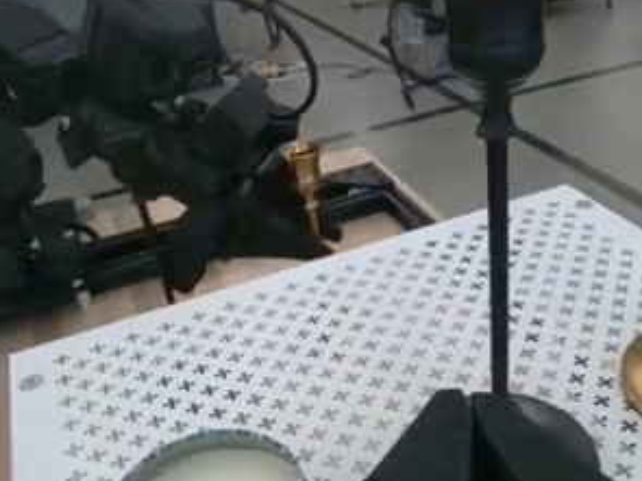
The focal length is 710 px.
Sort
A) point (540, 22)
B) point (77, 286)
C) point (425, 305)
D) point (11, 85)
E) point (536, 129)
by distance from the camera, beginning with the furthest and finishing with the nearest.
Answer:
point (536, 129)
point (77, 286)
point (11, 85)
point (425, 305)
point (540, 22)

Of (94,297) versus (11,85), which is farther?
(94,297)

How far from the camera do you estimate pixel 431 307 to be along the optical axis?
33.0 cm

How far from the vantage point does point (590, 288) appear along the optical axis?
12.80 inches

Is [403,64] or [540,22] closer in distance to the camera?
[540,22]

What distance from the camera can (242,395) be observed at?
29.7 cm

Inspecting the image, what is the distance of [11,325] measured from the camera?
0.650 metres

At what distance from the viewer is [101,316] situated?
2.124ft

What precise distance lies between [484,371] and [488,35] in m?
0.161

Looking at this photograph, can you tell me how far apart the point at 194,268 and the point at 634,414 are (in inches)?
12.85

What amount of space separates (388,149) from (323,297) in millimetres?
2574

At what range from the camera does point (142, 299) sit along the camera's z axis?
26.12 inches

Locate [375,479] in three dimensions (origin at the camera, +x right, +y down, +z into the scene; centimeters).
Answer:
(0.6, 2.5, 7.2)

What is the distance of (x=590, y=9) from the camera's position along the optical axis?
13.835 ft

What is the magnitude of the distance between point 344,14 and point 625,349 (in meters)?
4.383

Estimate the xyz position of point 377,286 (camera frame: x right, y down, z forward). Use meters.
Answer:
(0.029, 0.023, 0.353)

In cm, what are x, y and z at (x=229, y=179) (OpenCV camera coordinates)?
(-6.2, -4.1, 51.1)

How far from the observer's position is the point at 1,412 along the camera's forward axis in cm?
55.2

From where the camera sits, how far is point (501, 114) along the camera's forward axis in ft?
0.577

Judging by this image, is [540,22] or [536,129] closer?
[540,22]

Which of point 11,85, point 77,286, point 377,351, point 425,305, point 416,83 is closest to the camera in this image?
point 377,351

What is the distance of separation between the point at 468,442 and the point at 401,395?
0.672 ft

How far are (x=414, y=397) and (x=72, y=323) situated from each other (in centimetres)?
44.2
